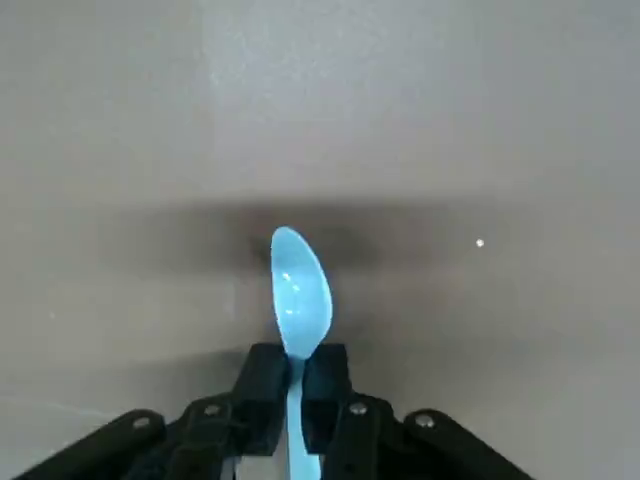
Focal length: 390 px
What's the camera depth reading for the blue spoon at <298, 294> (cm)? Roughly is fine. 15 centimeters.
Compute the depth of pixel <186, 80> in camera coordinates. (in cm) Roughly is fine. About 14 centimeters from the camera.
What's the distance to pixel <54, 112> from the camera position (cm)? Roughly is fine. Approximately 14 centimeters.
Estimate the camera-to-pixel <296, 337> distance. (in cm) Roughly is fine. Roughly 14 centimeters.
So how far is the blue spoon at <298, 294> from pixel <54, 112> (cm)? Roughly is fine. Estimated: 11 centimeters.
